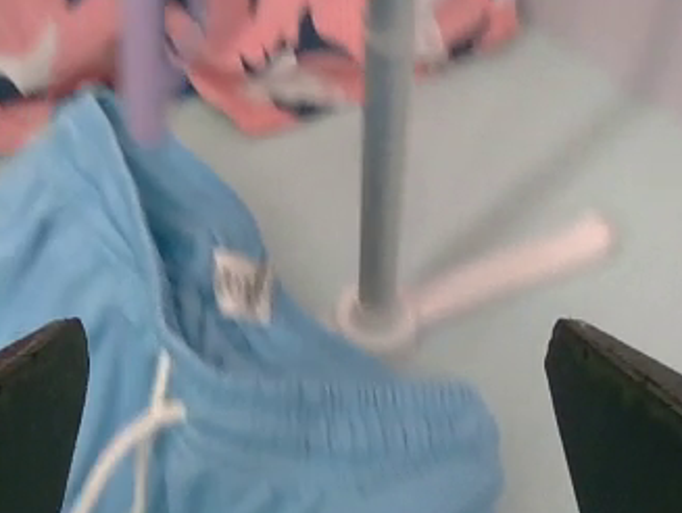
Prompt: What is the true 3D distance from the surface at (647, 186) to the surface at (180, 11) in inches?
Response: 15.0 inches

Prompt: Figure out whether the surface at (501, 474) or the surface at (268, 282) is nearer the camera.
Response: The surface at (501, 474)

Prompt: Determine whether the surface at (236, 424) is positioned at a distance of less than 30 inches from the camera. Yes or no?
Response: Yes

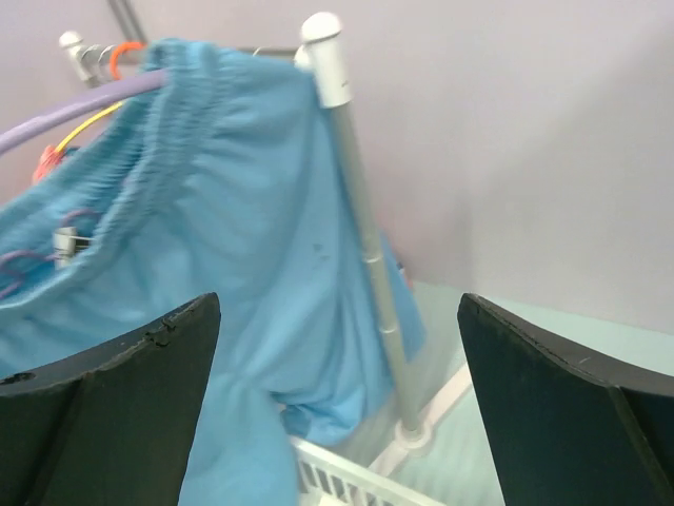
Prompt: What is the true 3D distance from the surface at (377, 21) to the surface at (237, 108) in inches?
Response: 15.0 inches

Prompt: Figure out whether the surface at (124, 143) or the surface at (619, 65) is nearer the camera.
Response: The surface at (124, 143)

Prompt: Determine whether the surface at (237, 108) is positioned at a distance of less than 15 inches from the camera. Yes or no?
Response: Yes

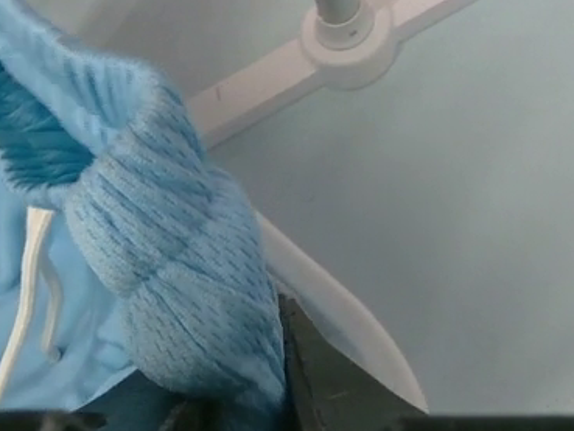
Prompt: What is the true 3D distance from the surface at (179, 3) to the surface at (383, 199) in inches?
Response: 8.3 inches

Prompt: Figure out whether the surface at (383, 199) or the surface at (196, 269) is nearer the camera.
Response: The surface at (196, 269)

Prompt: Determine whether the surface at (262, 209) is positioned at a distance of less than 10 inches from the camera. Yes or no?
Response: No

